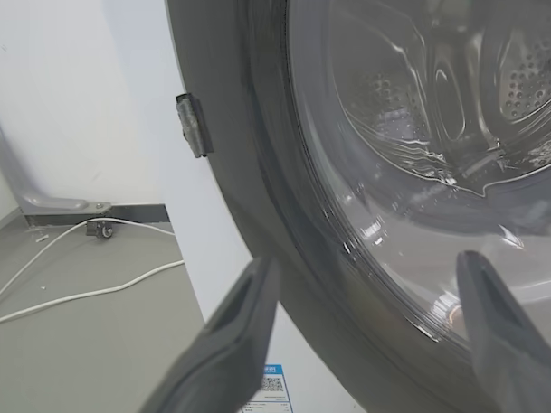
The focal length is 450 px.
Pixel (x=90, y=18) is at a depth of 99 centimetres.
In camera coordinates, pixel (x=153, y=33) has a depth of 36 centimetres.
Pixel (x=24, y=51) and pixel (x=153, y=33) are 84 centimetres apart.
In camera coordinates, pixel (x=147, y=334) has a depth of 85 centimetres.
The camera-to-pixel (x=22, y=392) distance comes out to 79 centimetres.
